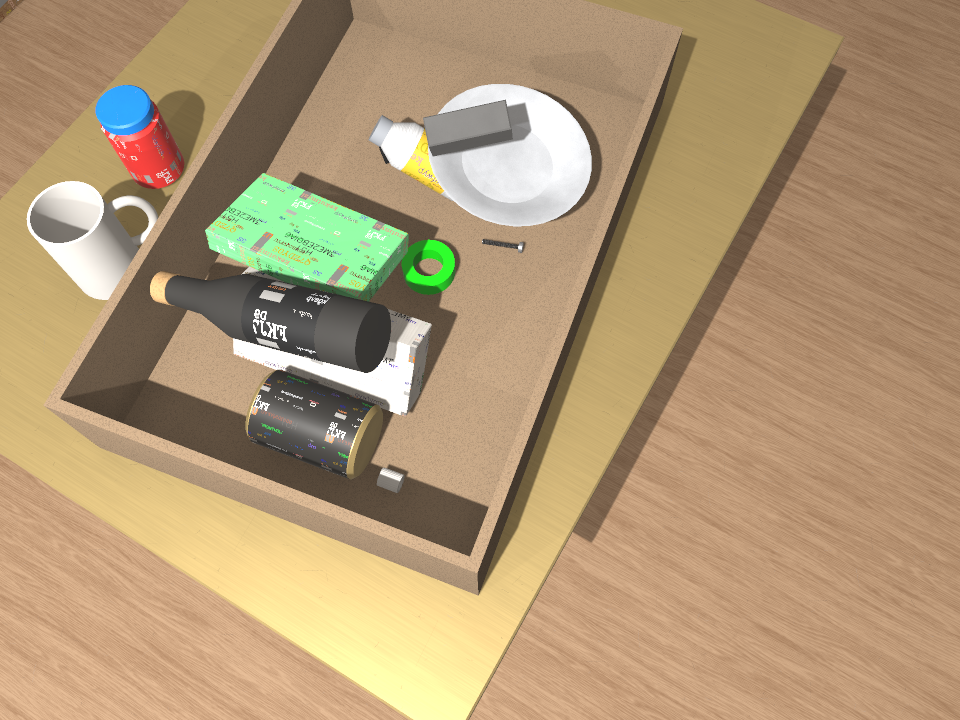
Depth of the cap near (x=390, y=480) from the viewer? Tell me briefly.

Looks like 83.0 cm.

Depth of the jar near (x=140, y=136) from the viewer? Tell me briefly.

Looks like 90.3 cm.

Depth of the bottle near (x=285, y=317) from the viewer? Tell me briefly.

Looks like 74.5 cm.

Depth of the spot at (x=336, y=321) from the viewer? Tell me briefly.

Looks like 72.9 cm.

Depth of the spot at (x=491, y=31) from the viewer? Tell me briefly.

Looks like 101.0 cm.

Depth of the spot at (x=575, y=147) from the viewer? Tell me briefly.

Looks like 93.8 cm.

